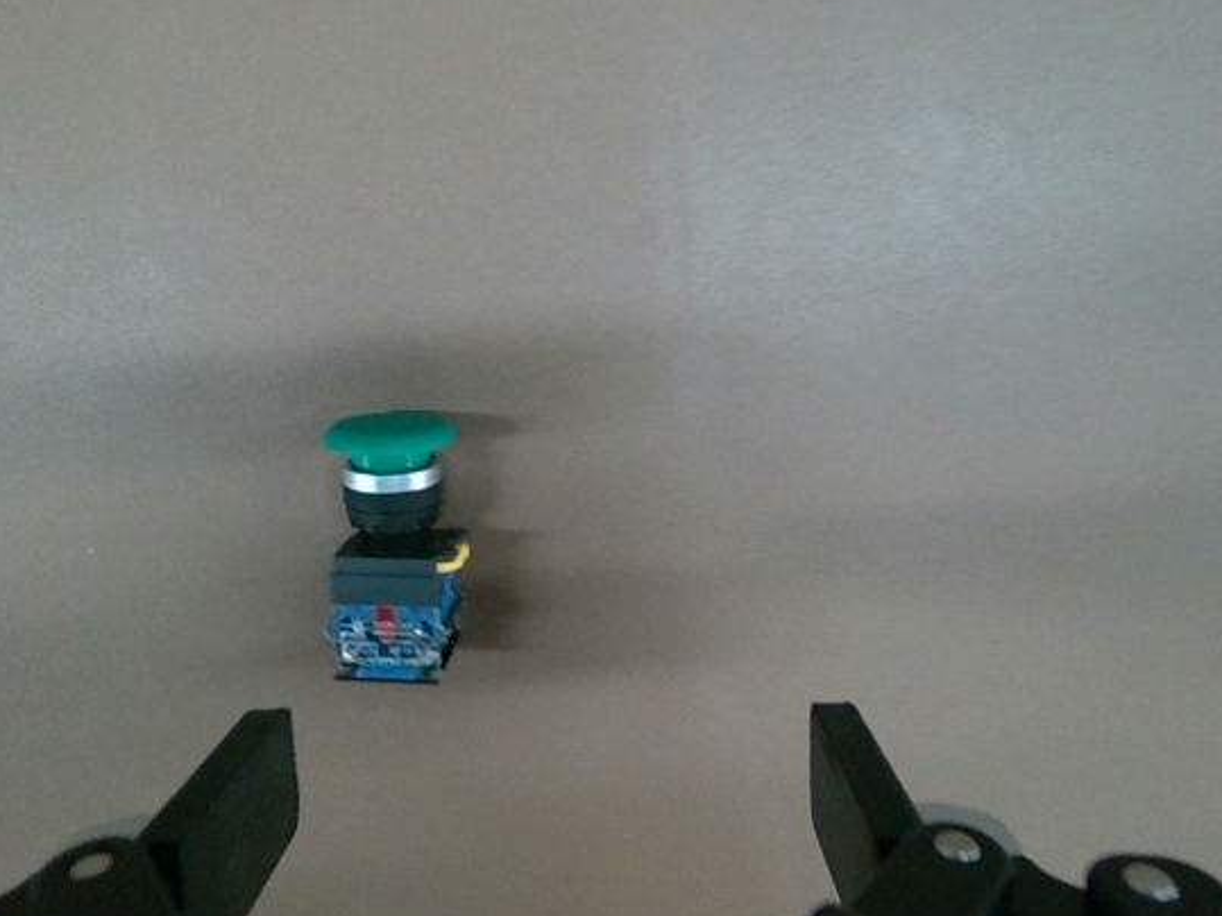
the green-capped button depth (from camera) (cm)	24.9
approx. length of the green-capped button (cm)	3.7
